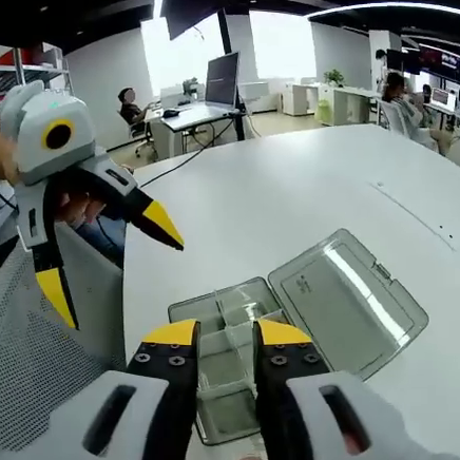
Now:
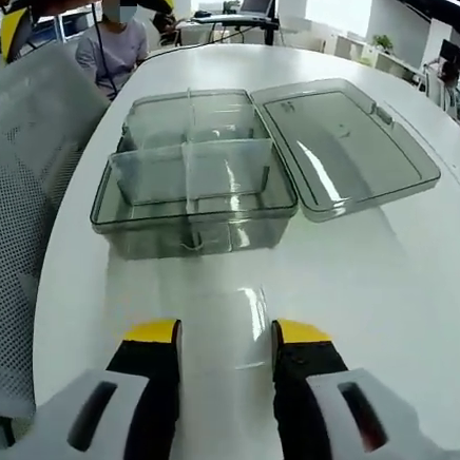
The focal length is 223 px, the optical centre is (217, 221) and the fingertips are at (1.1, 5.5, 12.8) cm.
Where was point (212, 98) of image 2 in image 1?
[235, 290]
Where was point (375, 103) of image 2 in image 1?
[375, 261]
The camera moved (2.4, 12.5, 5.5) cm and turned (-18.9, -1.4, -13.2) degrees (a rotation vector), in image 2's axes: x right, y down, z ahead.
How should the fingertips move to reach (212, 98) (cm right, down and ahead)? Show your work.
Match in image 1: (235, 290)
Lens distortion: too large to triangulate
Depth by eye ~ 20.5 cm
Right of the camera ~ -0.6 cm
Down from the camera ~ -12.6 cm
Offset = (right, down, depth) - fingertips = (-0.6, -12.6, 20.5) - (1.1, 5.5, 12.8) = (-1.7, -18.1, 7.7) cm
If I closed now, would that point be between the fingertips? no
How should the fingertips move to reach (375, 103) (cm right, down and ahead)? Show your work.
Match in image 1: (375, 261)
Lens distortion: too large to triangulate
Depth by eye ~ 15.1 cm
Right of the camera ~ 15.0 cm
Down from the camera ~ -11.2 cm
Offset = (right, down, depth) - fingertips = (15.0, -11.2, 15.1) - (1.1, 5.5, 12.8) = (13.9, -16.7, 2.3) cm
If I closed now, would that point be between the fingertips? no
